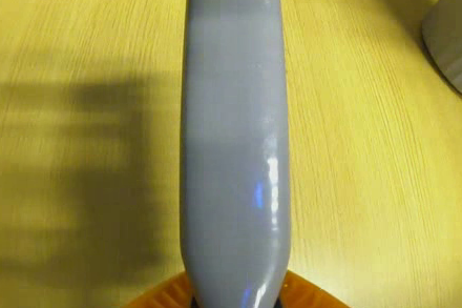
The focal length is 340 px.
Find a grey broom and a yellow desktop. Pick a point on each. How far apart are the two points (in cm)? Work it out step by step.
Grey broom: at (234, 135), depth ≈ 10.8 cm
Yellow desktop: at (5, 82), depth ≈ 24.2 cm
Difference across the image ≈ 20.5 cm
Depth difference = 24.2 - 10.8 = 13.4 cm
Total distance = √(difference across the image² + depth difference²) = √(20.5² + 13.4²) = 24.5 cm
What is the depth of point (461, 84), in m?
0.353
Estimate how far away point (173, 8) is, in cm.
32.9
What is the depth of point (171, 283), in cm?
11.8
